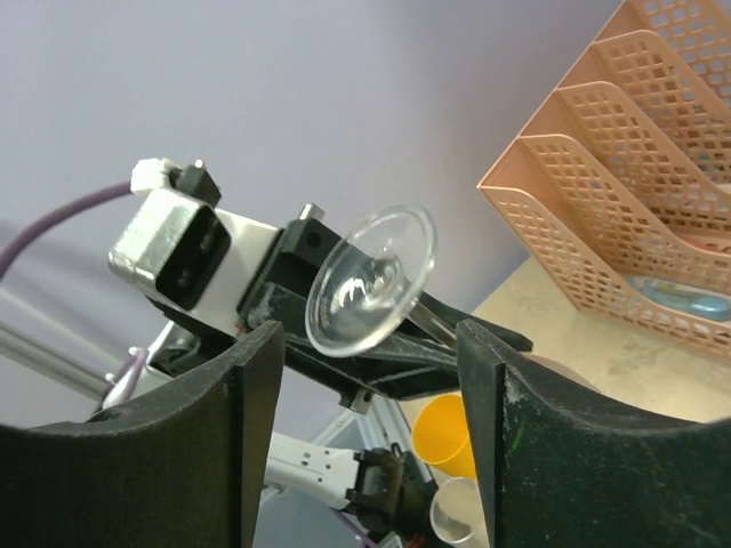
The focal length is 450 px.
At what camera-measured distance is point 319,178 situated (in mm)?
697

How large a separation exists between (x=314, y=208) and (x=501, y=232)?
0.642 meters

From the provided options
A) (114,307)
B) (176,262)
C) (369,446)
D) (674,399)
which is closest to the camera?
(176,262)

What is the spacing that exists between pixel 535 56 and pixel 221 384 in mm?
776

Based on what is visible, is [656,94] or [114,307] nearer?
[656,94]

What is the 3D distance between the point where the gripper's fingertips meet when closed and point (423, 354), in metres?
0.062

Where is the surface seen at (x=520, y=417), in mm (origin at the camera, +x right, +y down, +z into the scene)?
(29, 27, 87)

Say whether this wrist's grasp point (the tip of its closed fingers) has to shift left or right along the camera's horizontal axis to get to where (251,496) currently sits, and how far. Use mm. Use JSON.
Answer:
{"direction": "left", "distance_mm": 29}

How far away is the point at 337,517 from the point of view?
748 millimetres

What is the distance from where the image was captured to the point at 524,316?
0.741 m

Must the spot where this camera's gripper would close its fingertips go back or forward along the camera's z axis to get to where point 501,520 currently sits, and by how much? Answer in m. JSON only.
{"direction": "back", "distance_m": 0.050}

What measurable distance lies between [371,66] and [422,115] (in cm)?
10.7

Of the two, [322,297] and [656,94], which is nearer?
[322,297]

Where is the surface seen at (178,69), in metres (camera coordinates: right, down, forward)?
(-0.260, -0.282, 0.593)

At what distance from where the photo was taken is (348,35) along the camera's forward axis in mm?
628

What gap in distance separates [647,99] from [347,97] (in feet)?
1.326

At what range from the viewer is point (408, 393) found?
243mm

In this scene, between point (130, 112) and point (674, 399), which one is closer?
point (674, 399)

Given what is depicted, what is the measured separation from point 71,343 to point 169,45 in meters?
0.484

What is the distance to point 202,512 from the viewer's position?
0.264ft

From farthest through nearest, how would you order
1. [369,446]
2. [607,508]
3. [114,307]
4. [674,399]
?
[369,446] → [114,307] → [674,399] → [607,508]

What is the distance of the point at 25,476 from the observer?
4.4 centimetres

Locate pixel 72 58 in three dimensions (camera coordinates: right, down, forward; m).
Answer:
(-0.379, -0.279, 0.558)

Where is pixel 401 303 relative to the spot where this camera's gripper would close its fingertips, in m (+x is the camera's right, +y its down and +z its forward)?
(0.012, -0.007, 0.019)

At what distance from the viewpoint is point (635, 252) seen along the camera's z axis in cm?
59.2

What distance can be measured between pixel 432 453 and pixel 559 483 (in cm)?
47.7

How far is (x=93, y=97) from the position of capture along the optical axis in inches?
22.84
